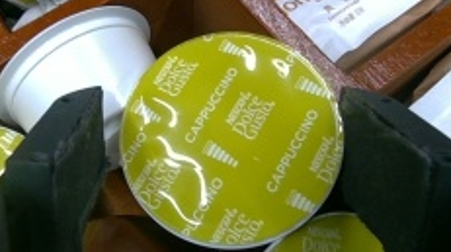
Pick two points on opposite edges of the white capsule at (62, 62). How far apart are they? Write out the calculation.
True size ≈ 3.2 cm
Edges: (23, 47), (131, 91)
Size in the image = √((131 - 23)² + (91 - 47)²) = 117 px
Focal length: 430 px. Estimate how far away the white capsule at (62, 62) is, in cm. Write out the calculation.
Distance = focal length · true size / size in the image = 430 · 3.2 / 117 = 11.8 cm
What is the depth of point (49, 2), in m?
0.129
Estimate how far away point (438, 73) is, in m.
0.118
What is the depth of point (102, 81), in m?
0.111
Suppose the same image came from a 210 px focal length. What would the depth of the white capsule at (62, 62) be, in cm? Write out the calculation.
Distance = focal length · true size / size in the image = 210 · 3.2 / 117 = 5.7 cm
